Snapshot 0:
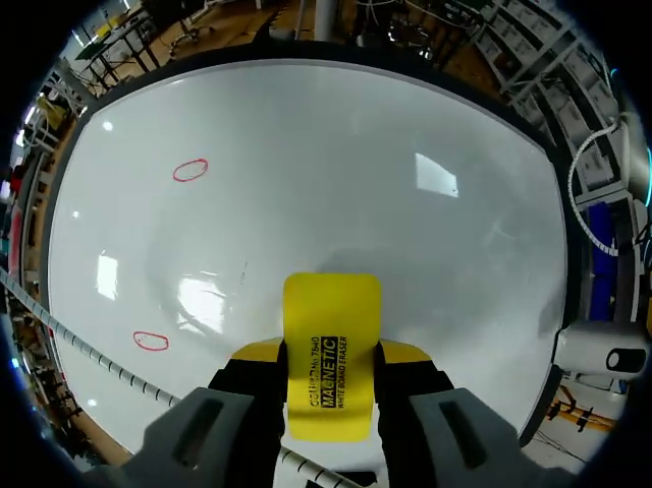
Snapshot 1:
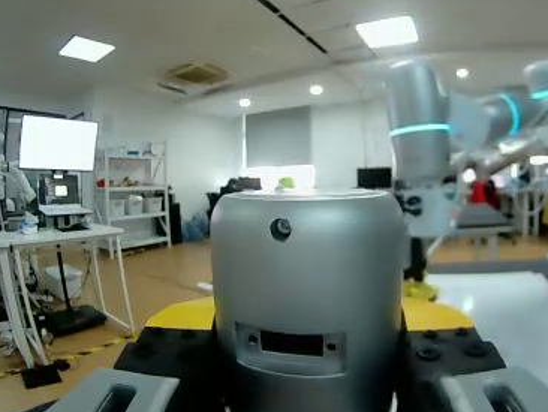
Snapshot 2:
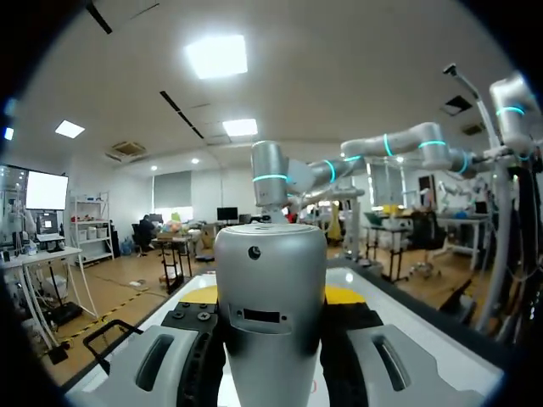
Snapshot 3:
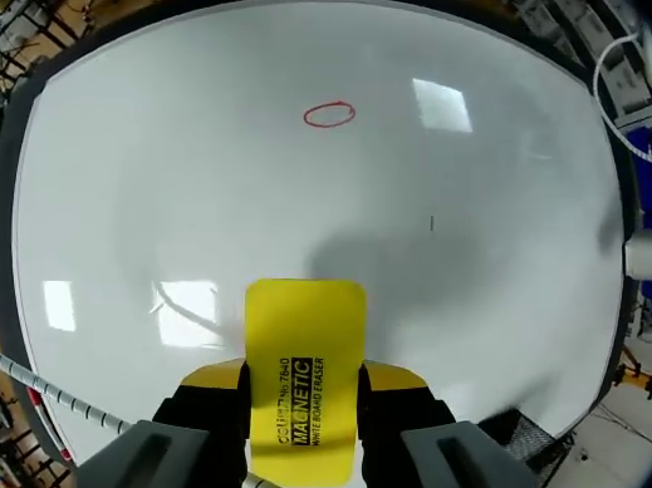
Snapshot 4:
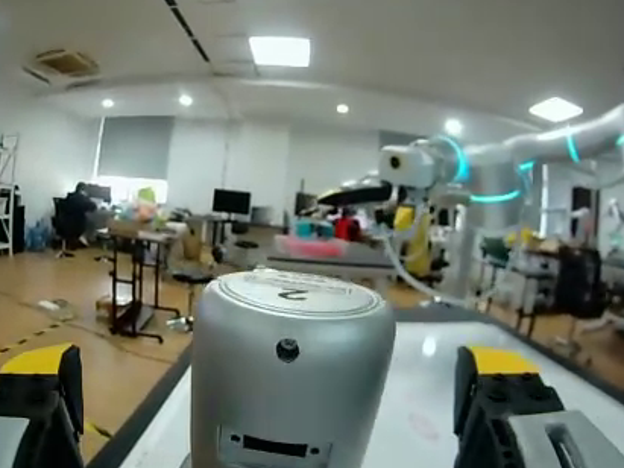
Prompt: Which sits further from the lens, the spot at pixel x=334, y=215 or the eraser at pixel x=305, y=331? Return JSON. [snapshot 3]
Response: {"result": "spot at pixel x=334, y=215"}

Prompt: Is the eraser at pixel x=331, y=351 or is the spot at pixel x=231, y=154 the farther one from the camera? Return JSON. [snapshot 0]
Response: {"result": "spot at pixel x=231, y=154"}

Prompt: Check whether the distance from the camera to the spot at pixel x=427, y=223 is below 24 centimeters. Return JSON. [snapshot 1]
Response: {"result": false}

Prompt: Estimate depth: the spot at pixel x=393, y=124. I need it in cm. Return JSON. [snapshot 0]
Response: {"result_cm": 16.9}

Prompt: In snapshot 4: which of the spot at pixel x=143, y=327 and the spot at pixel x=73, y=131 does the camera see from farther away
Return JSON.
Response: {"result": "spot at pixel x=73, y=131"}

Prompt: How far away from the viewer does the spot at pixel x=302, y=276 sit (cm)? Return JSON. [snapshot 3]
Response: {"result_cm": 17.5}

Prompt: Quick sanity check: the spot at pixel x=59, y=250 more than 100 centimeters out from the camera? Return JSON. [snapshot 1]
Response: {"result": true}

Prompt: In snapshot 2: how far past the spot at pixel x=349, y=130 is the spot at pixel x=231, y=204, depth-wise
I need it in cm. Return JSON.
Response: {"result_cm": 158.1}

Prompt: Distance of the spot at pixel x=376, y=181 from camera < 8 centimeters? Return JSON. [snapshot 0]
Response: {"result": false}

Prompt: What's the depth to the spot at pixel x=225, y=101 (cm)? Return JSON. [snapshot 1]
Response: {"result_cm": 522.5}

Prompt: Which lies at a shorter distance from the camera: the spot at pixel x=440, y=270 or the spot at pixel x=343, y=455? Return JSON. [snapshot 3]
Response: {"result": "spot at pixel x=343, y=455"}

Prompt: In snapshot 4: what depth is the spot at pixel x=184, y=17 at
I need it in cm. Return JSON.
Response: {"result_cm": 222.4}

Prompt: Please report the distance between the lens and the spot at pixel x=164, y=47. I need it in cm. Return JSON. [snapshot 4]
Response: {"result_cm": 277.2}

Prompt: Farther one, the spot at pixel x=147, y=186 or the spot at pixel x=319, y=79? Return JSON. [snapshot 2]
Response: {"result": "spot at pixel x=147, y=186"}

